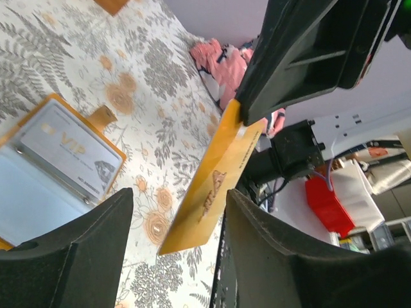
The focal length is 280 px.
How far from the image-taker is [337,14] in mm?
160

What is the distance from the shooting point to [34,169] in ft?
0.725

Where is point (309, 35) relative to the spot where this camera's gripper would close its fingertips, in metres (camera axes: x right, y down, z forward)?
(0.071, -0.086, 0.008)

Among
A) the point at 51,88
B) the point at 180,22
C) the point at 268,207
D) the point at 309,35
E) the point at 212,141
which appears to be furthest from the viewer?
the point at 180,22

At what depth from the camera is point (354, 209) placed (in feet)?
2.654

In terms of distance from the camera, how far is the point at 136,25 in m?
0.470

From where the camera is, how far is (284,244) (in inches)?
2.93

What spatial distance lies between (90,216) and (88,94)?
254 mm

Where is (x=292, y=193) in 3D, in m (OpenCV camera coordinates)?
(0.232, 0.108, 0.761)

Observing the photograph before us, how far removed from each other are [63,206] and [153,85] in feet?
0.850

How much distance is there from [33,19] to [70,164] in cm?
18.2

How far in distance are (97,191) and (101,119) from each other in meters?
0.082

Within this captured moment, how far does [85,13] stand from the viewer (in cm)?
37.1

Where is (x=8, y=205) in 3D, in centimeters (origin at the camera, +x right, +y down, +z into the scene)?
(-14.9, 3.9, 19.5)

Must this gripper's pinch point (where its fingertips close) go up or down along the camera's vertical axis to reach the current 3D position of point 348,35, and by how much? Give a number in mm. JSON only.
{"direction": "up", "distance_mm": 88}

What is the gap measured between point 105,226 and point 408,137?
123.9cm

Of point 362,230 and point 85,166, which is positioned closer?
point 85,166

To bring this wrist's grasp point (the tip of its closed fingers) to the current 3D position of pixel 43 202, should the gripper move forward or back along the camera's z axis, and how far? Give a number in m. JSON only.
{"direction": "forward", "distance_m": 0.068}

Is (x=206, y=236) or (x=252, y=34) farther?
(x=252, y=34)

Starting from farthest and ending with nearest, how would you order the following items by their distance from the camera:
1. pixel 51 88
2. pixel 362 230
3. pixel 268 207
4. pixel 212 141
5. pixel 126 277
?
pixel 362 230, pixel 268 207, pixel 51 88, pixel 126 277, pixel 212 141

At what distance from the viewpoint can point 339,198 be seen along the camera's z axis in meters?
0.814

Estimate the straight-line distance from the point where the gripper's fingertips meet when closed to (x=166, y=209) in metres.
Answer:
0.197

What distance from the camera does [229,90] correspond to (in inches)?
22.59

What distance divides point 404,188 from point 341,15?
432.6 cm

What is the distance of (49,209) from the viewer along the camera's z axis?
21.8 cm

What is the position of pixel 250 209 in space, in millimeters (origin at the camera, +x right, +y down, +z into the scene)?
(17, 21, 110)

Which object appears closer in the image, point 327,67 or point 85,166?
point 327,67
